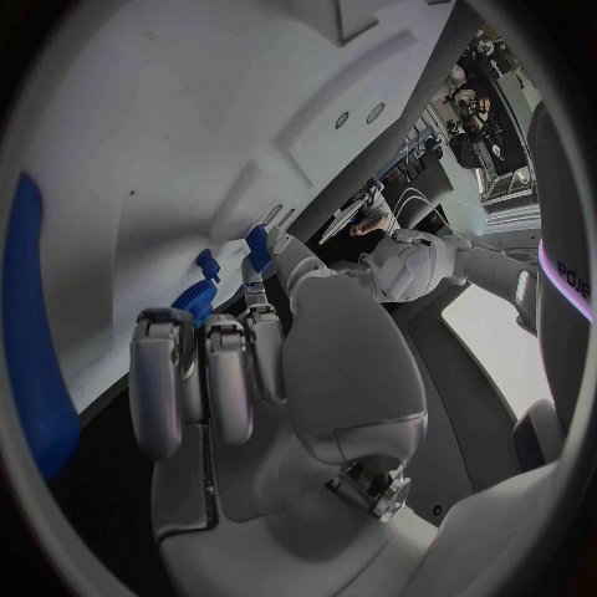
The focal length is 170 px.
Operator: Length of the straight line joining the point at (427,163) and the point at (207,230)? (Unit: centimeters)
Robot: ~164 cm.
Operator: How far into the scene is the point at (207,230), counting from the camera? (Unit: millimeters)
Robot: ~98 mm.
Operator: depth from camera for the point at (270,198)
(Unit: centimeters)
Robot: ~12 cm.
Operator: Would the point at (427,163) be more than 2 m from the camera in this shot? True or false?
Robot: False.
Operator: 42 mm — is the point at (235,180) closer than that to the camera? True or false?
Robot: False.
